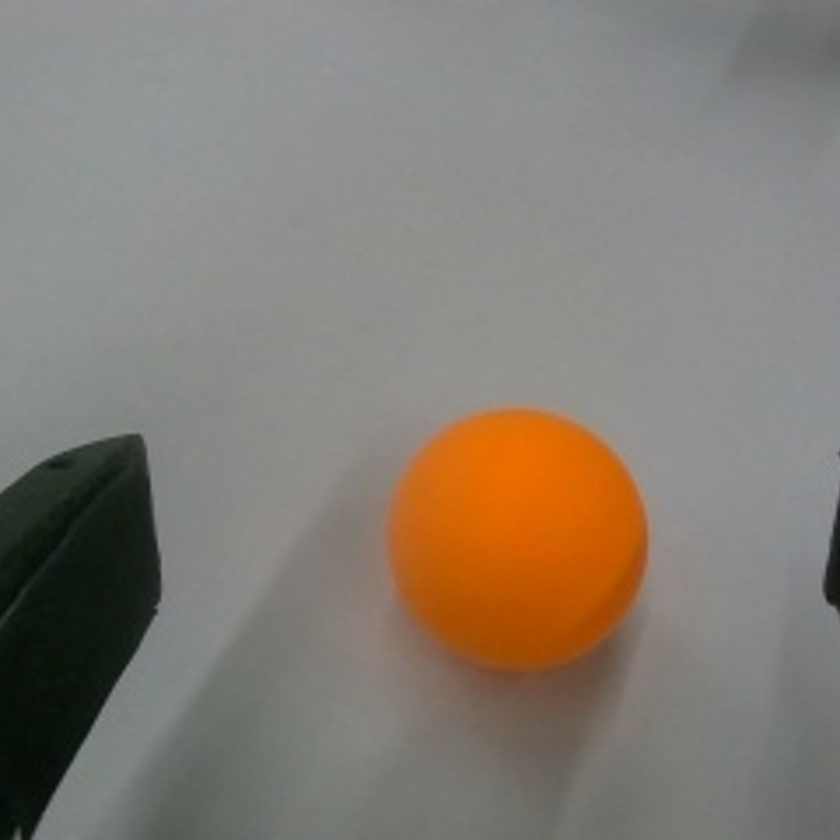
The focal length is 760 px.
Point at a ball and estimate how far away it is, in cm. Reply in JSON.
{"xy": [519, 537], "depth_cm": 10.5}
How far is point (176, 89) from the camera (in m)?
0.237
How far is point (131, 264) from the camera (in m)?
0.183
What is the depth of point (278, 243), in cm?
19.5
